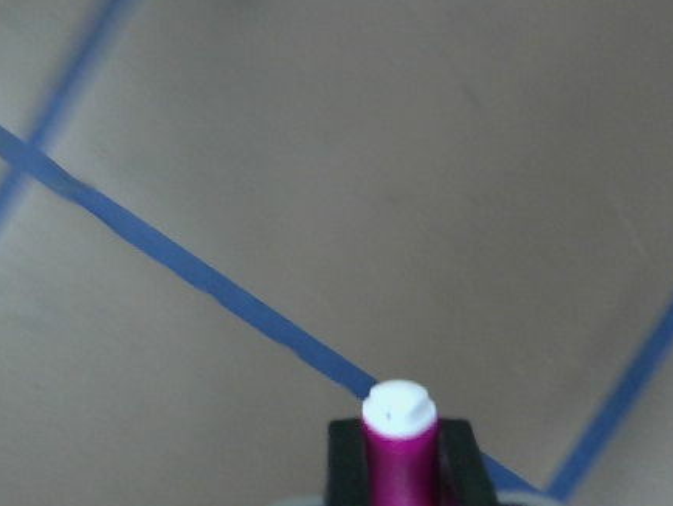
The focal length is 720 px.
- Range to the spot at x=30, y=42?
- 0.265 metres.
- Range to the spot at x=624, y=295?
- 0.269 metres.
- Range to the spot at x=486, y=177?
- 0.265 metres.
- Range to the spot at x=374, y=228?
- 0.269 metres.
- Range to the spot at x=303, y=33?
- 0.261 metres.
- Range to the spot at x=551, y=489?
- 0.279 metres.
